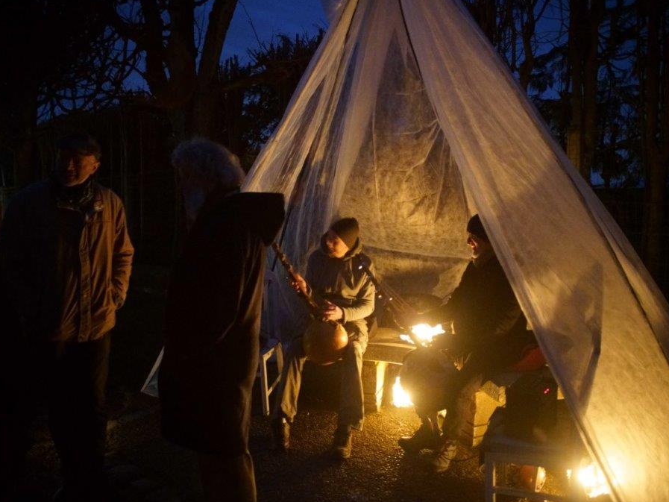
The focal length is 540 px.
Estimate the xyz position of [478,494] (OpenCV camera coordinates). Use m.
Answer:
(0.84, 1.41, 3.08)

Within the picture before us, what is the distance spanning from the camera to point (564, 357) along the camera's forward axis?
7.78 feet

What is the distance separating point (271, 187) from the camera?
4.43m

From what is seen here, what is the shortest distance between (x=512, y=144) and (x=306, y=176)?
2.34 metres

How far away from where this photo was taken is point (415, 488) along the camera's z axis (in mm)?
3167

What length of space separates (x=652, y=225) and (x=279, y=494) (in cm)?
566

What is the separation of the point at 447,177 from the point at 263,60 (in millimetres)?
2906

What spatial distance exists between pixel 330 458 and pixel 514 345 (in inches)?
55.2

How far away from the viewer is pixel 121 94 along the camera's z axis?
575cm

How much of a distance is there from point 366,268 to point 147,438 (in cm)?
198

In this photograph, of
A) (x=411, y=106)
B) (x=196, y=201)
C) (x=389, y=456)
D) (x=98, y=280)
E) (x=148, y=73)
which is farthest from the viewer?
(x=148, y=73)

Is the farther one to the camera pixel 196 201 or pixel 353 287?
pixel 353 287

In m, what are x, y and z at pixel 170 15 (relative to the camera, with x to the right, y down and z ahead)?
(-1.76, -2.54, 5.84)

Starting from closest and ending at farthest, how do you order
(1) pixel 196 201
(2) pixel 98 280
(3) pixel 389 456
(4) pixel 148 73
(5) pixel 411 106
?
1. (1) pixel 196 201
2. (2) pixel 98 280
3. (3) pixel 389 456
4. (5) pixel 411 106
5. (4) pixel 148 73

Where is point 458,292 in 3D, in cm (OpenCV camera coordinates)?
(89, 30, 381)

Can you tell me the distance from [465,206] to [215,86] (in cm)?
309

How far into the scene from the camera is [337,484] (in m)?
3.23

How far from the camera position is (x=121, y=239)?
10.3 ft

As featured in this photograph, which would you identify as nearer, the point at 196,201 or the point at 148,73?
the point at 196,201

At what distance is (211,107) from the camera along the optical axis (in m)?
6.02

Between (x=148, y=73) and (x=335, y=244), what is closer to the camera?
(x=335, y=244)

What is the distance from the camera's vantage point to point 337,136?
4678 millimetres

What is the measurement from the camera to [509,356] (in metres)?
3.27
